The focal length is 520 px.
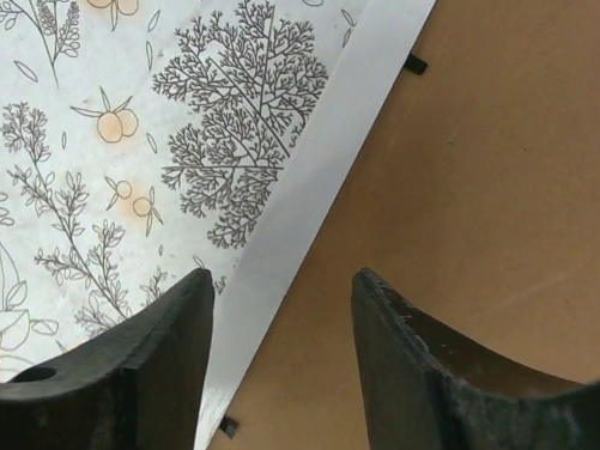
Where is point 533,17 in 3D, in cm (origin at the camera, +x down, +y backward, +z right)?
(-7.0, -17.4, 7.8)

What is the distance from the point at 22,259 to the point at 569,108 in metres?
0.20

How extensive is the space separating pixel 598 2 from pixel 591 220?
7.3 centimetres

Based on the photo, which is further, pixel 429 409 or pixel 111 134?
pixel 111 134

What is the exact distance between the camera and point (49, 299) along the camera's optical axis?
0.617 ft

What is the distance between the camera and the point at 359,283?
0.441 feet

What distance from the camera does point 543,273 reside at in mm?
180

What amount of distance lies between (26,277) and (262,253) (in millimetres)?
89

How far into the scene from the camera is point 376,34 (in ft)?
0.58

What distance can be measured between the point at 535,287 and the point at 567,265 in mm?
13

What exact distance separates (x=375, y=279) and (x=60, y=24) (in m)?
0.14

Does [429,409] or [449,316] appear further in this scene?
[449,316]

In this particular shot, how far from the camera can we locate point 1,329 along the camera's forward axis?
190mm

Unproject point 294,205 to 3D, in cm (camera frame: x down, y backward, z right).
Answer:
(-0.7, -17.7, -0.2)

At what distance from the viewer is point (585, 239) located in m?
0.18

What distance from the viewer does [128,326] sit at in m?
0.10

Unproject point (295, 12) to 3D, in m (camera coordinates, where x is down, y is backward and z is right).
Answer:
(-0.073, -0.176, -0.002)

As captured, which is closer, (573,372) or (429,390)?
(429,390)

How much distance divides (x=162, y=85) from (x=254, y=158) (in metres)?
0.04

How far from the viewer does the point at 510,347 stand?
18.3 centimetres

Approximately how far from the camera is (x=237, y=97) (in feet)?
0.59
